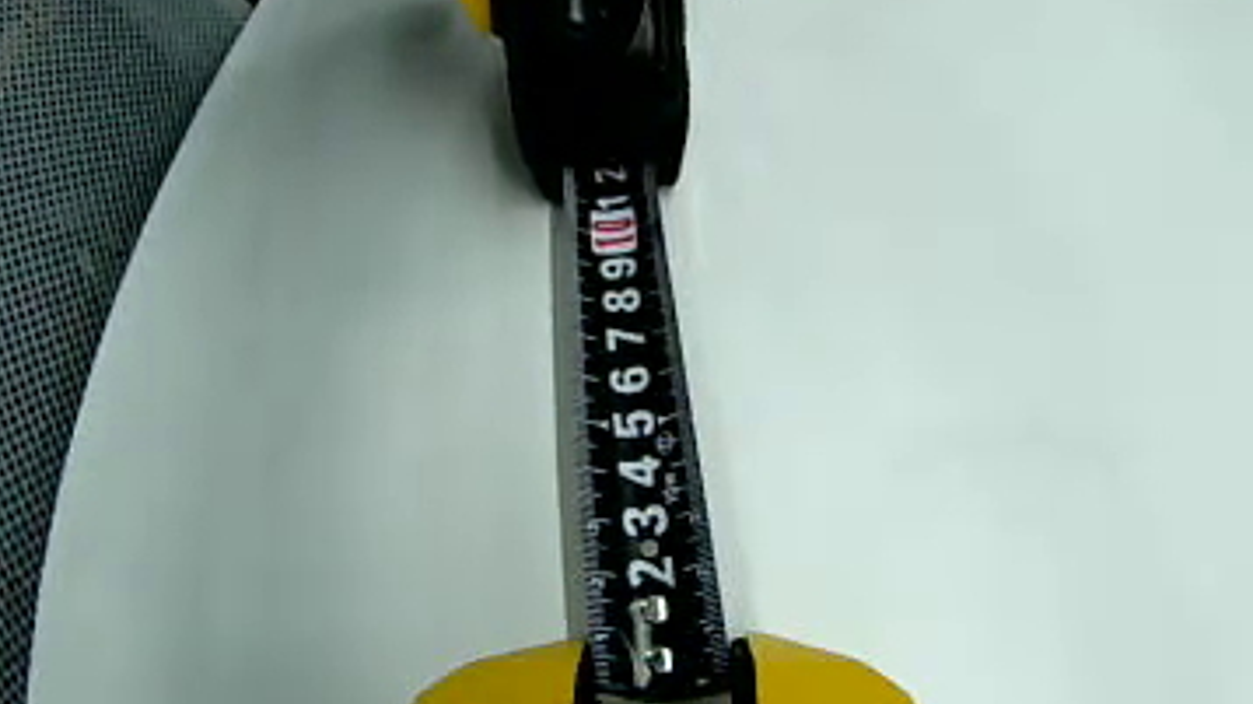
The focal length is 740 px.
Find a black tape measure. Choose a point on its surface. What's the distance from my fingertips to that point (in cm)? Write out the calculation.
Where the fingertips would meet: at (687, 615), depth ≈ 12.5 cm
Black tape measure: at (652, 621), depth ≈ 11.5 cm
Ahead = object depth - fingertip depth = 11.5 - 12.5 = -1.0 cm
Right of the fingertips ≈ -0.6 cm
Down from the fingertips ≈ -0.4 cm
Straight-line distance = sqrt(ahead^2 + right^2 + down^2) = sqrt((-1.0)^2 + (-0.6)^2 + (-0.4)^2) = 1.2 cm
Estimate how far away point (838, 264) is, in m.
0.18
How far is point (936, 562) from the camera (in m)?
0.14
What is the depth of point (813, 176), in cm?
20.1
